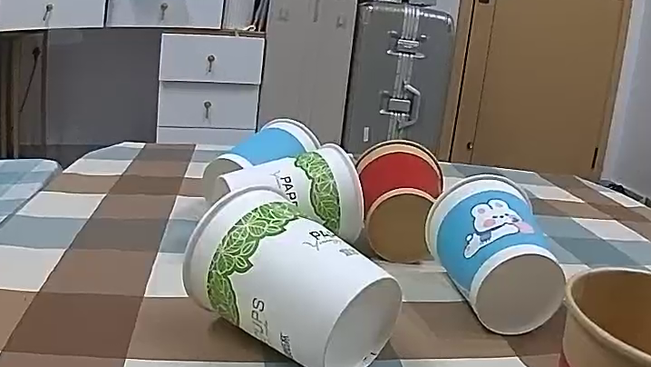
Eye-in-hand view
Question: I'm trying to figure out the layout here. Is the red cup @ 398,172 on the left or the right of the green-patterned white cup @ 262,266 in the photo?
Answer: right

Question: Is the green-patterned white cup @ 262,266 too wide to fit between gripper fingers that open to 3 cm? Reply YES or NO.
Answer: YES

Question: Is the green-patterned white cup @ 262,266 on the right-hand or left-hand side of the blue cup @ 484,233 in this picture?
Answer: left

Question: If the robot picked up the red cup @ 398,172 and carried it over to the blue cup @ 484,233, would it move up or down in the image?
Answer: down

Question: which direction in depth does the green-patterned white cup @ 262,266 travel to get to the red cup @ 398,172: farther from the camera or closer to it?
Answer: farther

Question: With the gripper camera view in mind, would the blue cup @ 484,233 be wider than 4 cm? Reply YES or NO.
Answer: YES

